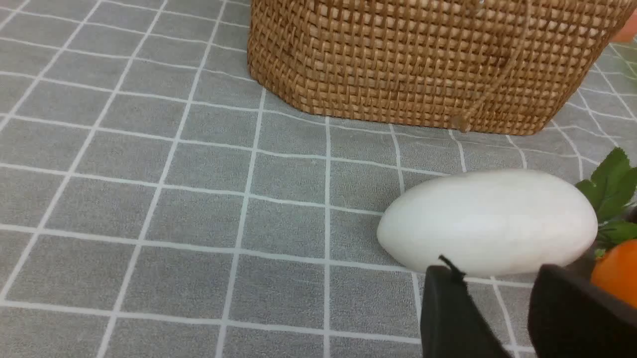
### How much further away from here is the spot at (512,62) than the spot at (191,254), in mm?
69 mm

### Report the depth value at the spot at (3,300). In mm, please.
181 mm

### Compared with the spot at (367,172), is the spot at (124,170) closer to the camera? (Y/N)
Y

